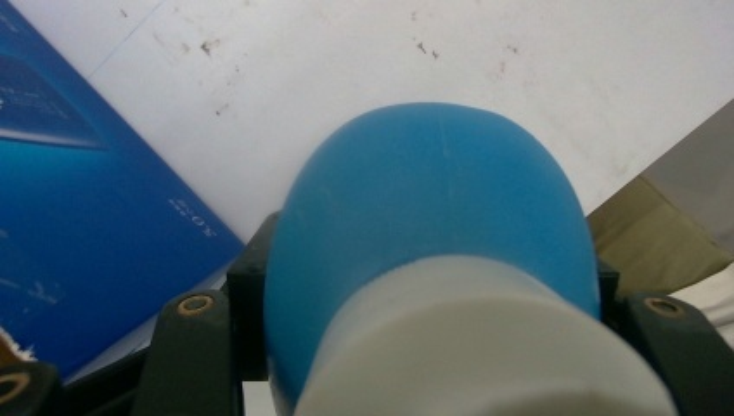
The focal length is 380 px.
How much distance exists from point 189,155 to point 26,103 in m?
0.091

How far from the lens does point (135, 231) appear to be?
0.609ft

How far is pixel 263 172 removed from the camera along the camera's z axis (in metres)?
0.267

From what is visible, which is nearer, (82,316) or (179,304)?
(179,304)

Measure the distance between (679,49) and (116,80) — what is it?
391mm

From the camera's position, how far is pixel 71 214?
0.158m

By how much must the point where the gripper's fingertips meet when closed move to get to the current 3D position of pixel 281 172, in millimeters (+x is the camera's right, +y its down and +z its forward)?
(-71, -33, 154)

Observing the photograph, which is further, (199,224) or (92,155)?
(199,224)

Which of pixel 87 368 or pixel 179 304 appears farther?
pixel 87 368

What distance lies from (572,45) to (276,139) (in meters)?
0.215

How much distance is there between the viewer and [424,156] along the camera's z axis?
0.275 ft

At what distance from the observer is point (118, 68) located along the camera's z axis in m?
0.256

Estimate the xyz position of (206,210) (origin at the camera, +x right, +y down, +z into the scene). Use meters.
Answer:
(-0.113, 0.001, 0.264)

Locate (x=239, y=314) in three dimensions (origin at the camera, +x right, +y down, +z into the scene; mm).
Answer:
(-31, 25, 90)

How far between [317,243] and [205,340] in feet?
0.094

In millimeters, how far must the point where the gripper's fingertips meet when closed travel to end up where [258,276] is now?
43

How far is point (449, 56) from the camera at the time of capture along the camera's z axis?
0.258 metres

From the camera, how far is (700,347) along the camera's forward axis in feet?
0.223

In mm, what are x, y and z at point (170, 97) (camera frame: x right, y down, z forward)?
(-136, -77, 259)

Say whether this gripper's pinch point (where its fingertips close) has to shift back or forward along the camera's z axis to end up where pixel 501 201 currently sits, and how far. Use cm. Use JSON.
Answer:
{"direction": "back", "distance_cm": 3.2}

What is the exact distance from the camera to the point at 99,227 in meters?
0.167

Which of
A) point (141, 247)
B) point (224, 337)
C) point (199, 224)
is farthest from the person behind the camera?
point (199, 224)

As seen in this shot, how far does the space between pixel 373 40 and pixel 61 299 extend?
0.222m

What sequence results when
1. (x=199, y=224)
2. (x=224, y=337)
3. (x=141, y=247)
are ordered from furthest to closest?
(x=199, y=224) > (x=141, y=247) > (x=224, y=337)

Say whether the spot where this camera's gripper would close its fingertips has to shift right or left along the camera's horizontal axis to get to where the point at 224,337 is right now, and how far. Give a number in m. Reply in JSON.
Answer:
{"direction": "left", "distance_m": 0.037}

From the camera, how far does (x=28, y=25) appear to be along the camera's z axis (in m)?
0.247

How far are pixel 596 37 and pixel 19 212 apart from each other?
33.3cm
